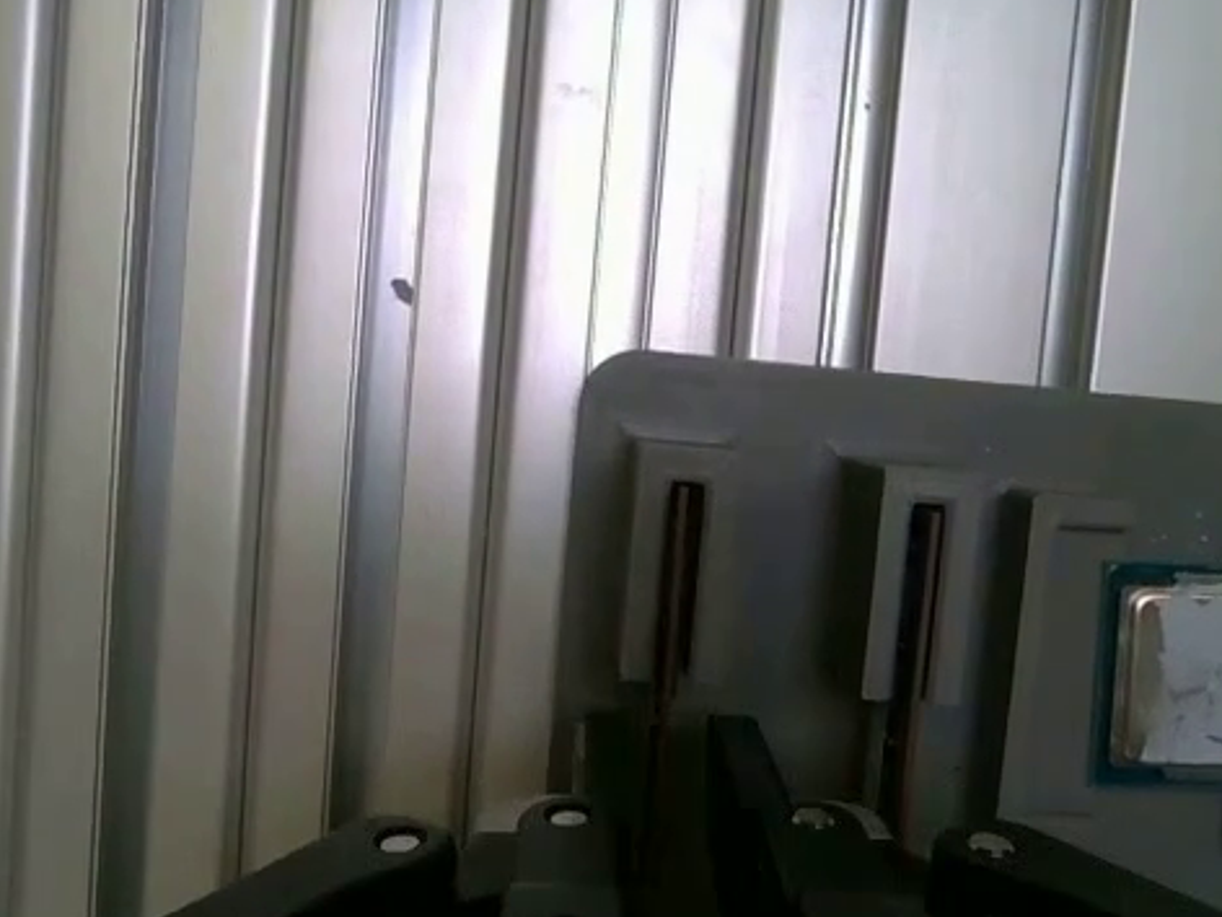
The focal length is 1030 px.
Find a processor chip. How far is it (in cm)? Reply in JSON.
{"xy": [1205, 651], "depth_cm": 16.1}
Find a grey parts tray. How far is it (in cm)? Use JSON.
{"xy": [827, 470], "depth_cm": 16.9}
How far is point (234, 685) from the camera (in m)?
0.179
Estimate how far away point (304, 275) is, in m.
0.175
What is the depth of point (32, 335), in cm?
17.4
